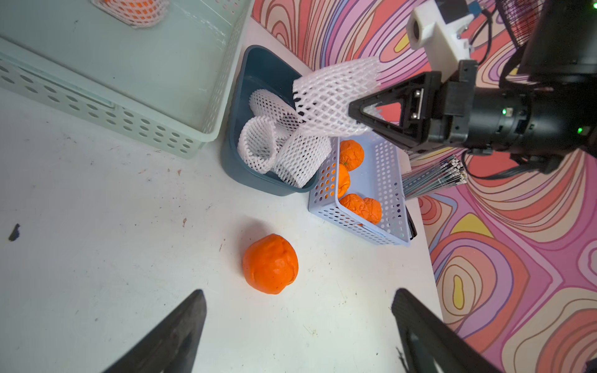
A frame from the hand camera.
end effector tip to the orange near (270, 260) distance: 176 mm.
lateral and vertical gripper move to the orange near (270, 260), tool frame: 36 mm to the left and 112 mm down.
